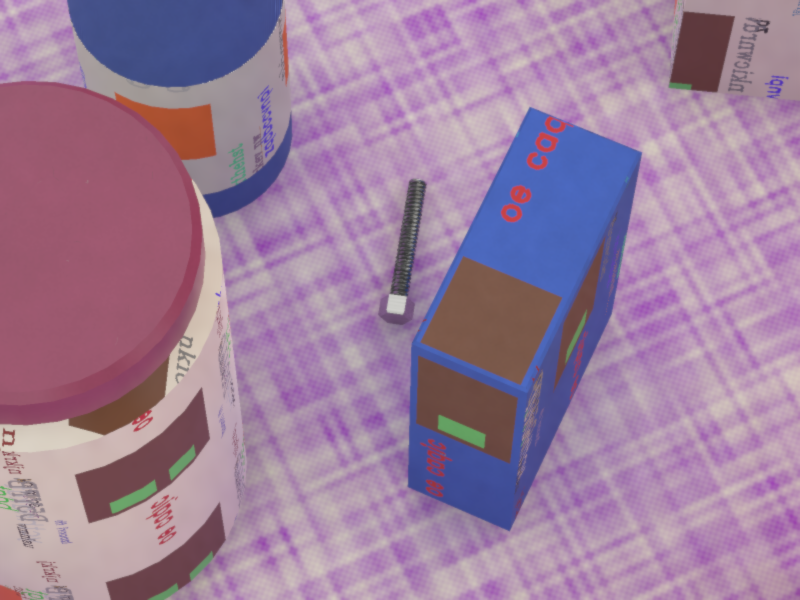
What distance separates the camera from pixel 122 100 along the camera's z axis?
0.675 m

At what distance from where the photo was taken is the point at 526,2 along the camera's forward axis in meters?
0.757

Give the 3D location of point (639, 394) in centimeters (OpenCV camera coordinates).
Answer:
(6.1, 2.4, 71.0)

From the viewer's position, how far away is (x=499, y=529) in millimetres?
695

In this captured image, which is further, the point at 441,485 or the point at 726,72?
the point at 726,72

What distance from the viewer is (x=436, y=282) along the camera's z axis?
28.43 inches

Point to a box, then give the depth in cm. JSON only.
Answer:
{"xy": [518, 317], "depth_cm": 61.6}

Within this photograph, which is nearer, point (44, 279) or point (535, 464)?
point (44, 279)

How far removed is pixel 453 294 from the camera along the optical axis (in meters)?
0.618

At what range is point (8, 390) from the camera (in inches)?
21.88

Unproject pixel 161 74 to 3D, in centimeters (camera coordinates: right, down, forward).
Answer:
(-5.7, -5.3, 65.6)

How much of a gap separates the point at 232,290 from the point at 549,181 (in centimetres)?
12.2

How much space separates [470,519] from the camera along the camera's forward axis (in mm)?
696

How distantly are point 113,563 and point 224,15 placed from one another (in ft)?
0.427

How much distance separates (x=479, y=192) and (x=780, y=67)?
0.281ft

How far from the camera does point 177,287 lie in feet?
1.854

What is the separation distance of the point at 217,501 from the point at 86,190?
0.113 m
